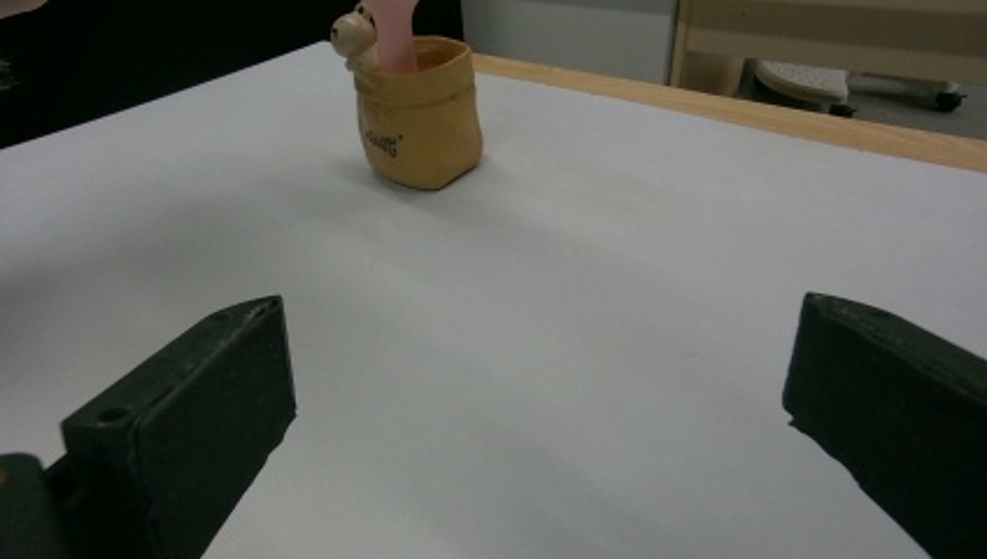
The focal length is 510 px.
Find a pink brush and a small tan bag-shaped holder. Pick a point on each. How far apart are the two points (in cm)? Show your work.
Pink brush: pixel (399, 43), depth ≈ 30.0 cm
Small tan bag-shaped holder: pixel (415, 108), depth ≈ 29.8 cm
Gap across the image ≈ 4.1 cm
Depth gap = 30.0 − 29.8 = 0.2 cm
Total distance = √(gap across the image² + depth gap²) = √(4.1² + 0.2²) = 4.1 cm
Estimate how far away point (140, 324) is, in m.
0.26
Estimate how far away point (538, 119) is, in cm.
40.4
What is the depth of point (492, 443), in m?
0.19
